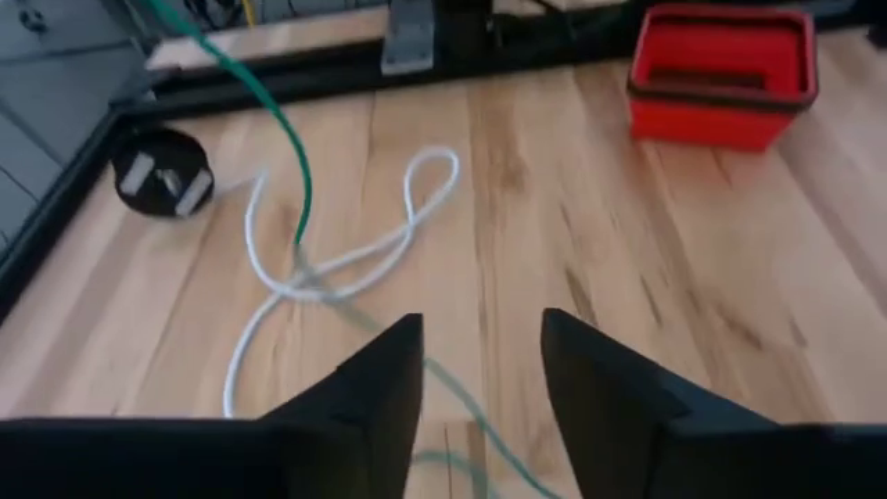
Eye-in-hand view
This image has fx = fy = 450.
[request] To get the tool pointing straight at the red box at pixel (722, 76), which way do I go and by how much?
(1) 21.3 centimeters right / 6.7 centimeters down
(2) 21.3 centimeters left / 6.7 centimeters up
(3) 21.3 centimeters right / 6.7 centimeters up
(4) 21.3 centimeters left / 6.7 centimeters down
[reply] 3
[request] Tell me the distance from the viewpoint to the black reel at pixel (164, 180).
(1) 34.8 centimeters
(2) 18.4 centimeters
[reply] 1
[request] By how much, and which way, is the black reel at pixel (164, 180) off to the side of the gripper?
(1) 23.2 centimeters left
(2) 23.2 centimeters right
[reply] 1
[request] how much further forward from the jaw tips to the red box
(1) 29.4 centimeters
(2) 14.5 centimeters
[reply] 1
